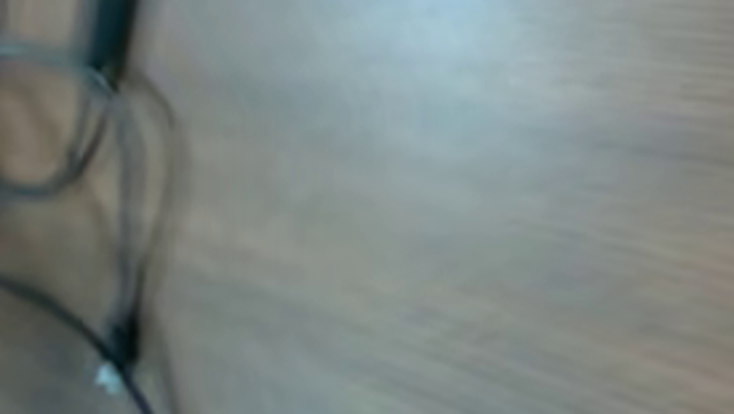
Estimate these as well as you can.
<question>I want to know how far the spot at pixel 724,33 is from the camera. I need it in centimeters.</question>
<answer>Approximately 16.6 cm</answer>
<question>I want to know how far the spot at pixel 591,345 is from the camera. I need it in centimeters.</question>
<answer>Approximately 18.6 cm</answer>
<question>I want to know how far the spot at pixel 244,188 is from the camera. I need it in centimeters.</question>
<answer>Approximately 24.7 cm</answer>
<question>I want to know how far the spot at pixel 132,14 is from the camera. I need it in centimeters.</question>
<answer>Approximately 27.3 cm</answer>
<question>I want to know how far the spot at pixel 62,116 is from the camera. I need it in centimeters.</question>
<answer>Approximately 30.2 cm</answer>
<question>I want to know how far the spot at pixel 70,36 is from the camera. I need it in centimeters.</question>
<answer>Approximately 29.5 cm</answer>
